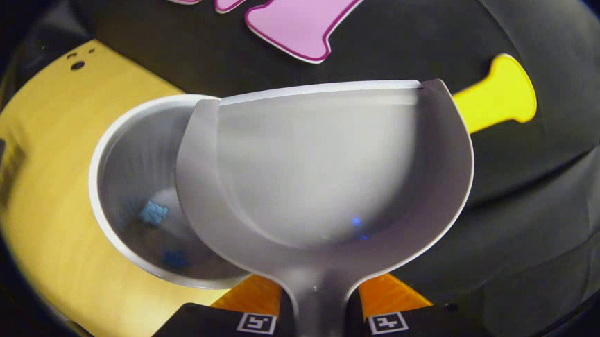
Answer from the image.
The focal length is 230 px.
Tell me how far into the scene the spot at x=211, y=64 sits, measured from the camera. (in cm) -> Around 37.5 cm.
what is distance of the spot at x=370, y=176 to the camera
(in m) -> Around 0.134 m.
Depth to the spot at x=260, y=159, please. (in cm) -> Around 14.8 cm.
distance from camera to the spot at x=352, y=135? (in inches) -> Around 5.5 in.
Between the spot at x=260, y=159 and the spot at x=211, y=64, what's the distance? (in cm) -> Around 35.9 cm.
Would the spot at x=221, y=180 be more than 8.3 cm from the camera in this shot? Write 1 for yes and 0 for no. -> 1
